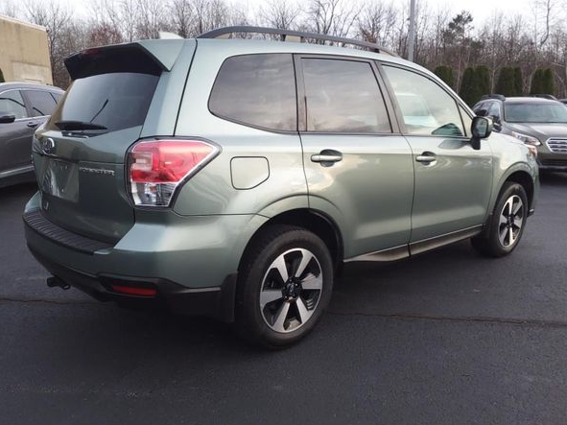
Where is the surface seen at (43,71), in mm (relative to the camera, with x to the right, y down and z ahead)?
(-14057, -8264, 29625)

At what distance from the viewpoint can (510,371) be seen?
290 cm

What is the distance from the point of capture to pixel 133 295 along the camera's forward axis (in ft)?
8.46

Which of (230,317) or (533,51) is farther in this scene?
(533,51)

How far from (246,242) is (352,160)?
0.96 metres

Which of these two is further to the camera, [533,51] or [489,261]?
[533,51]

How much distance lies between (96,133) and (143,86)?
0.37 metres

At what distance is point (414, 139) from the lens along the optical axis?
375 centimetres

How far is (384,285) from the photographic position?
429 centimetres

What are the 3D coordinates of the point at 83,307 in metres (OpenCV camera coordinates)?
(-1.50, 0.71, 3.78)

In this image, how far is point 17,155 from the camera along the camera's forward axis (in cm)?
723

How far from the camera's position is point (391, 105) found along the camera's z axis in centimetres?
370

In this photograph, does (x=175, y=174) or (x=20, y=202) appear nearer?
(x=175, y=174)

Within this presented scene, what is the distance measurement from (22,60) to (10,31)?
1742 millimetres

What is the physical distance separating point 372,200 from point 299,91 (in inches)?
34.7

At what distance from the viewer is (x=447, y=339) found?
10.8 ft

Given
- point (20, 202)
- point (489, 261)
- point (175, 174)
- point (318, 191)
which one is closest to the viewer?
point (175, 174)

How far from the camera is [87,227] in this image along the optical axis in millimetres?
2832

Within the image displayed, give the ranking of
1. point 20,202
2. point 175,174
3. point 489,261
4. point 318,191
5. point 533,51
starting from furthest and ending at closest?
point 533,51, point 20,202, point 489,261, point 318,191, point 175,174

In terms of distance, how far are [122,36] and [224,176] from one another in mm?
42803

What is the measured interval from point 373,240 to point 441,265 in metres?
1.62

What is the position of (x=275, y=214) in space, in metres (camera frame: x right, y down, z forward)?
(-0.04, 0.01, 2.84)

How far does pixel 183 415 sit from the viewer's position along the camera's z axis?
2500 millimetres
